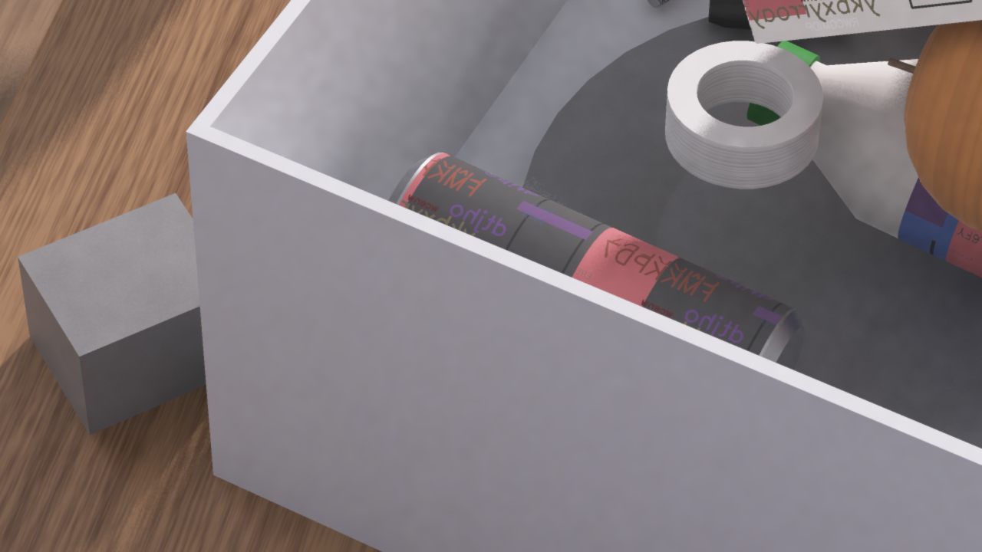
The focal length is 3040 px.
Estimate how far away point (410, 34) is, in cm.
100.3
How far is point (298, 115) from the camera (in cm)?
93.9
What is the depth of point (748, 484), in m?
0.865
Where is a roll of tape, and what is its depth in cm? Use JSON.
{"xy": [736, 146], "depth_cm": 98.1}
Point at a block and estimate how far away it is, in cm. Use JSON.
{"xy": [119, 312], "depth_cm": 99.6}
